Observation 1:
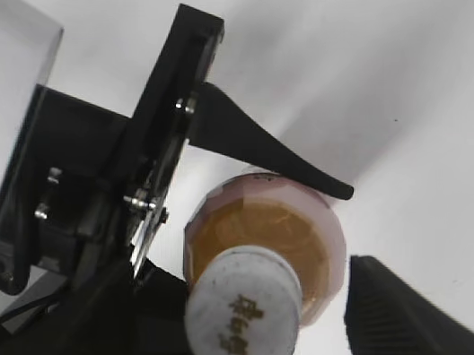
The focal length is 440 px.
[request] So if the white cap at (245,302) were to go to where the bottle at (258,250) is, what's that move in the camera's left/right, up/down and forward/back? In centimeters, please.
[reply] 0.4 cm right, 1.1 cm up, 1.3 cm forward
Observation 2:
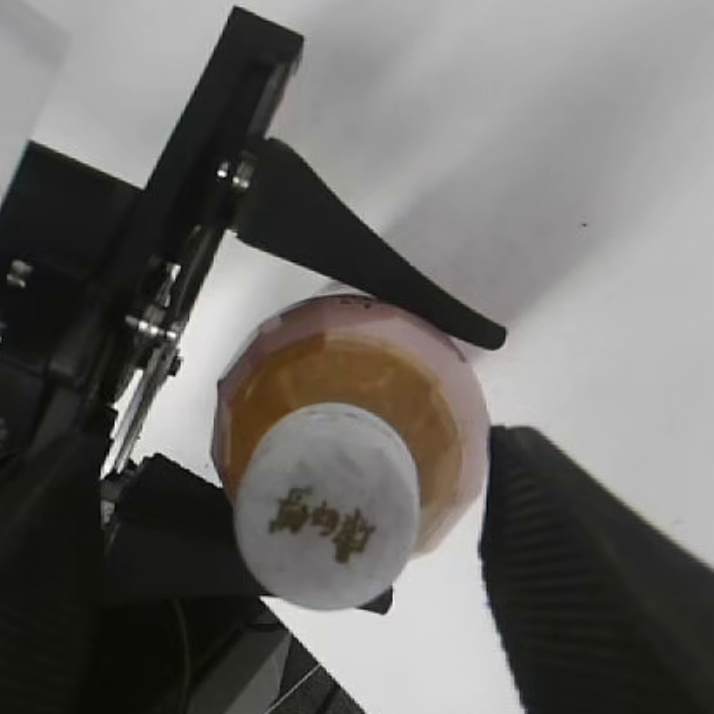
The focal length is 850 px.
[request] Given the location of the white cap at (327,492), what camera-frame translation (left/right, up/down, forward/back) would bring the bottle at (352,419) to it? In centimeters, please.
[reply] 0.4 cm left, 1.1 cm down, 0.8 cm back
